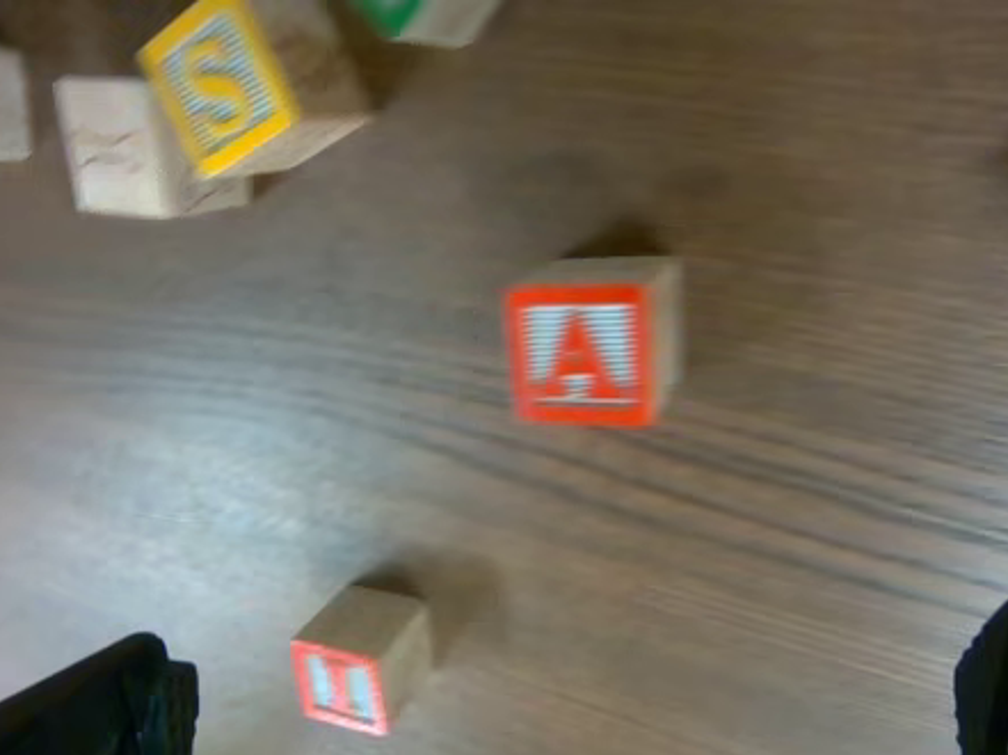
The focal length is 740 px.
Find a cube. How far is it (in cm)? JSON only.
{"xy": [360, 648], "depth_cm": 21.4}
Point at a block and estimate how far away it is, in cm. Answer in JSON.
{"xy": [250, 69], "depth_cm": 15.6}
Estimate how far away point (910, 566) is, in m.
0.18
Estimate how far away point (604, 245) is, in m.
0.17
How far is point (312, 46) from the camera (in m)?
0.17
